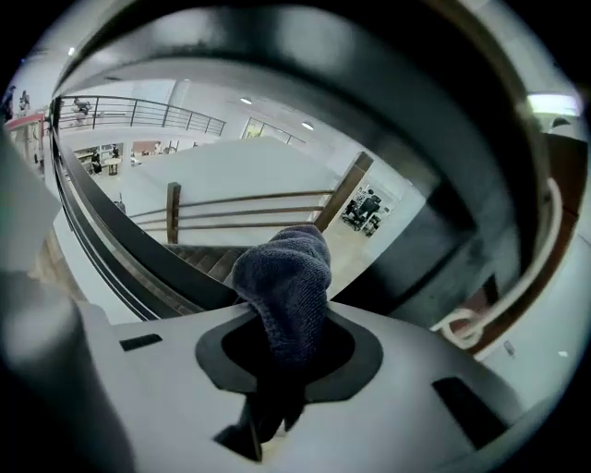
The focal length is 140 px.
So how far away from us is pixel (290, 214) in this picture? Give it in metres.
1.59 metres
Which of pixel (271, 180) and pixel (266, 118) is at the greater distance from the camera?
Pixel (266, 118)
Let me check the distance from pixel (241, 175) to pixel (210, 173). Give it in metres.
0.45 metres
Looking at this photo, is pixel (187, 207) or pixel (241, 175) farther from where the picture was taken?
Pixel (187, 207)
